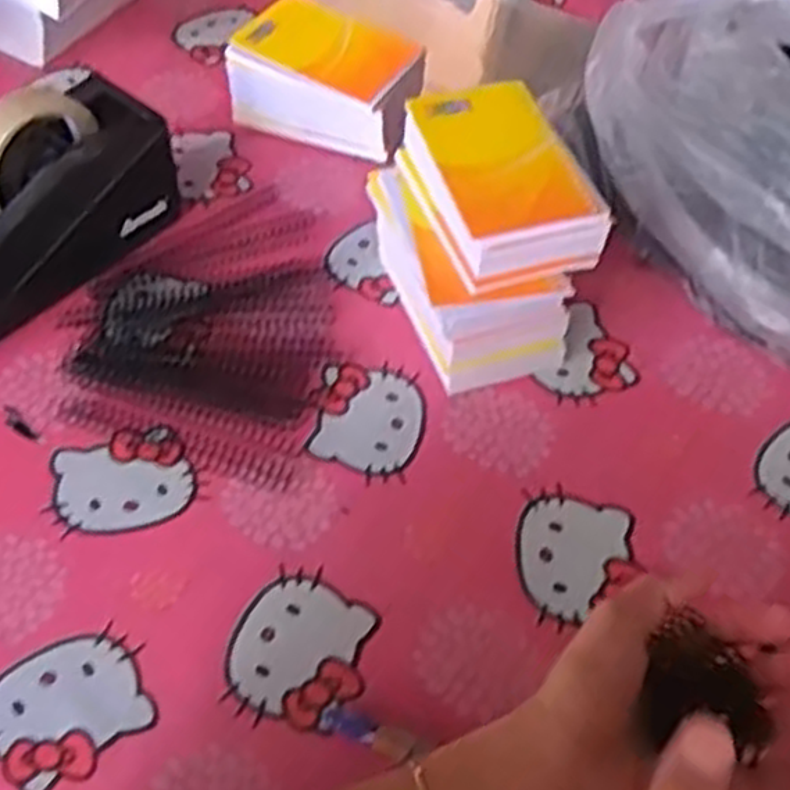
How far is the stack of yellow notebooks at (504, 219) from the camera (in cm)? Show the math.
Edges: (488, 84), (488, 386)
True size ≈ 19.2 cm
Apparent size = 386 - 84 = 302 px
Focal length ≈ 1000 px
Depth = focal length * true size / apparent size = 1000 * 19.2 / 302 = 63.6 cm
